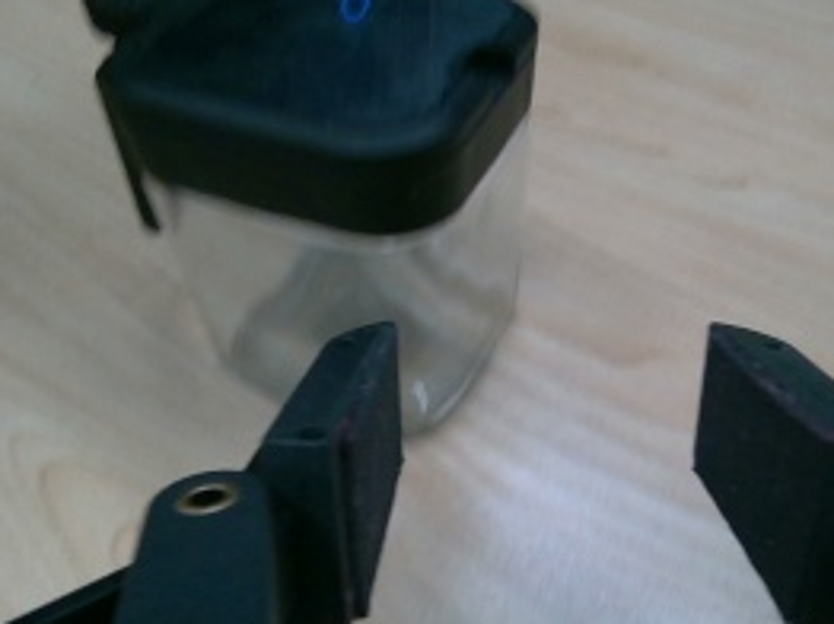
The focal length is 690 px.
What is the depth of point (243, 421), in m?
0.181
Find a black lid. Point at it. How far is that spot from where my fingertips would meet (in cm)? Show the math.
Where the fingertips would meet: pixel (550, 393), depth ~ 11.2 cm
Black lid: pixel (316, 93), depth ~ 12.3 cm
Forward = object depth - fingertip depth = 12.3 - 11.2 = 1.1 cm
Right of the fingertips ~ -4.1 cm
Down from the fingertips ~ -5.3 cm
Straight-line distance = sqrt(forward**2 + right**2 + down**2) = sqrt(1.1**2 + (-4.1)**2 + (-5.3)**2) = 6.8 cm
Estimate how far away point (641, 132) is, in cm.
28.1
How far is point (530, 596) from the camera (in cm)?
15.2
